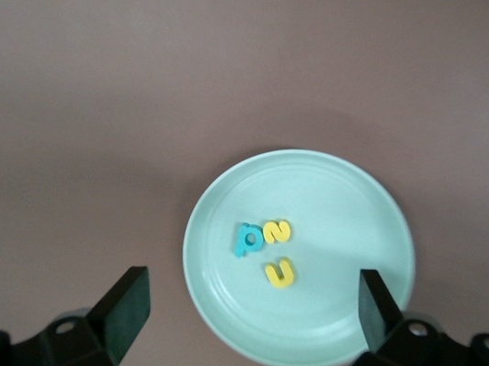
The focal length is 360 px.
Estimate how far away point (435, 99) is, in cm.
31.4
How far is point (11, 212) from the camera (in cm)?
36.6
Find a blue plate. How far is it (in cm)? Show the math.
Location: (349, 228)
Opposite edges: (223, 339), (370, 176)
Span in the image = √((370 - 223)² + (339 - 176)²) = 219 px
True span ≈ 20.2 cm
Distance = focal length × true span / span in the image = 360 × 20.2 / 219 = 33.2 cm
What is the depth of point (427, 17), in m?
0.308
